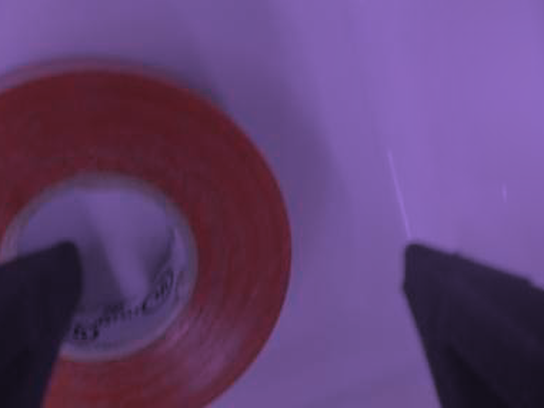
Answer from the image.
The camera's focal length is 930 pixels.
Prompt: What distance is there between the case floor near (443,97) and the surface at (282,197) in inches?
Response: 1.6

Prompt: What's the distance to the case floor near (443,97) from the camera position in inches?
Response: 7.5

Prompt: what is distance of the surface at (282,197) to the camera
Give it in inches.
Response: 7.1

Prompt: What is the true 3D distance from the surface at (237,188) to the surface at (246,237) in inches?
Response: 0.4

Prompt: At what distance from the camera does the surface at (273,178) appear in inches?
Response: 7.0

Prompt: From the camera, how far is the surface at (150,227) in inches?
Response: 7.4

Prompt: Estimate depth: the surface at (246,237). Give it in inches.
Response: 7.1

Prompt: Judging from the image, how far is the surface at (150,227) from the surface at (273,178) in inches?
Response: 1.1

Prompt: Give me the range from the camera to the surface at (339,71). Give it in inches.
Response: 7.7

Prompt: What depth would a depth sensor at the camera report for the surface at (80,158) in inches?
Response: 6.6

